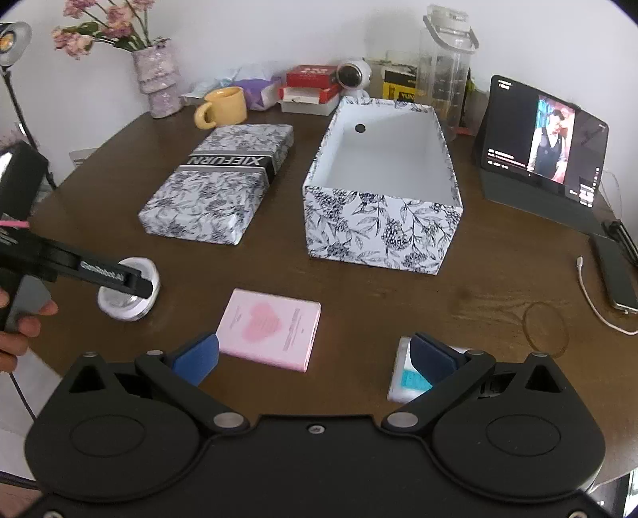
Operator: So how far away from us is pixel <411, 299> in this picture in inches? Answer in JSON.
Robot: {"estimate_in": 12.1}
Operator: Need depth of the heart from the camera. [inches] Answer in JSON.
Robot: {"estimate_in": 10.9}
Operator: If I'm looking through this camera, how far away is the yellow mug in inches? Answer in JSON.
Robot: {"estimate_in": 22.4}
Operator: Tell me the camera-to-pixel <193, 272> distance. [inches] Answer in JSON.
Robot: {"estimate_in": 13.5}
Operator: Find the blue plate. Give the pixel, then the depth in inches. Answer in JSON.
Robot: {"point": null, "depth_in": null}
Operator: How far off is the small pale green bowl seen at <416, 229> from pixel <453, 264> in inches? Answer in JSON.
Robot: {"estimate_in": null}
